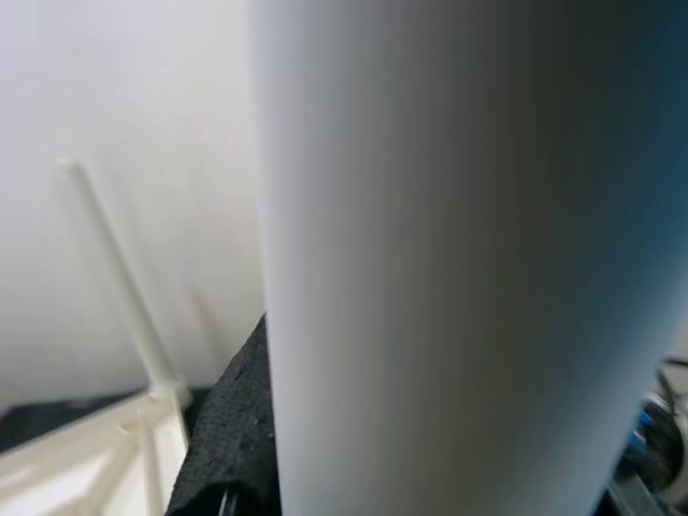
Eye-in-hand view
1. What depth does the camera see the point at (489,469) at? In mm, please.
60
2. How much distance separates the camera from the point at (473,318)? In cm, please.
5.3
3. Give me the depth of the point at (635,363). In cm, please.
6.1
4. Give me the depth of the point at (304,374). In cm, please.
6.2
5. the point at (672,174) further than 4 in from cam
No.
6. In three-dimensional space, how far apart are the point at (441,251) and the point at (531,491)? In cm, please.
3.9
